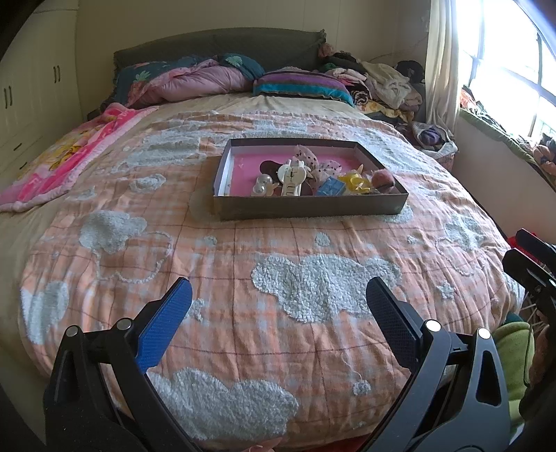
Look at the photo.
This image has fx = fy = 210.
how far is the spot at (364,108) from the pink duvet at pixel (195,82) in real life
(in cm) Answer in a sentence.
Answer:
The vector from the pink duvet at pixel (195,82) to the spot at (364,108) has a length of 127.3 centimeters.
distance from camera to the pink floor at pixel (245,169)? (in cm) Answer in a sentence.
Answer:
The camera's distance to the pink floor at pixel (245,169) comes out to 40.2 centimeters.
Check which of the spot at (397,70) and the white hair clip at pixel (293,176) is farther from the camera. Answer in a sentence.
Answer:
Between the spot at (397,70) and the white hair clip at pixel (293,176), the one lying at greater depth is the spot at (397,70).
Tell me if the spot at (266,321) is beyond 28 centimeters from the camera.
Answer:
No
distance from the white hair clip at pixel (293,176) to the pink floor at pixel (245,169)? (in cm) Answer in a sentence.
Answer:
The actual distance between the white hair clip at pixel (293,176) and the pink floor at pixel (245,169) is close to 13.8 centimeters.
